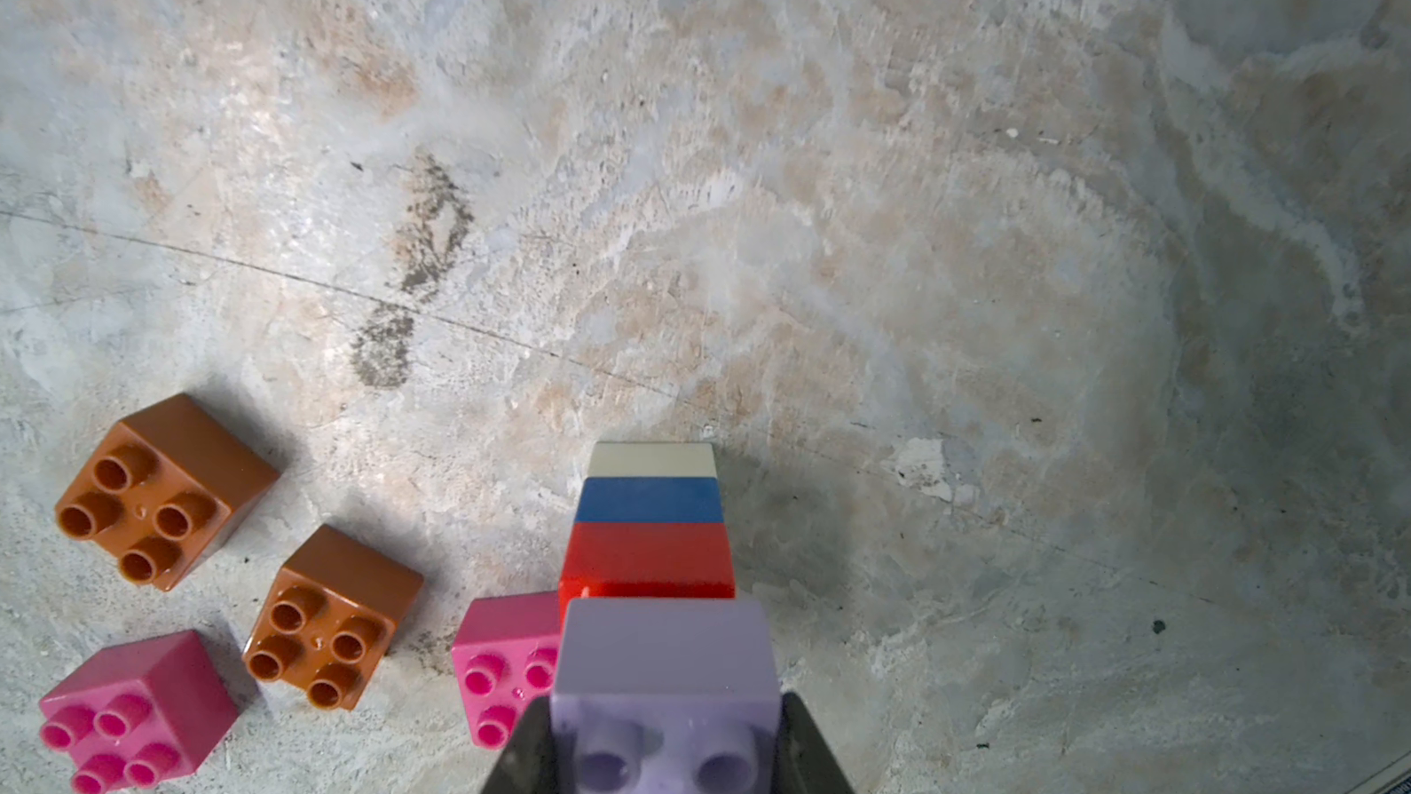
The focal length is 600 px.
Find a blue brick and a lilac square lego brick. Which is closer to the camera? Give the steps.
Blue brick: at (665, 500), depth ≈ 13.1 cm
Lilac square lego brick: at (665, 708), depth ≈ 8.1 cm
Comparison: 8.1 < 13.1
Answer: lilac square lego brick
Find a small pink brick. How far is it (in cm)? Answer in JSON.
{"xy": [505, 648], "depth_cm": 15.5}
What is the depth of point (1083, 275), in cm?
14.6
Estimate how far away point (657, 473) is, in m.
0.141
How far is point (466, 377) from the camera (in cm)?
15.4
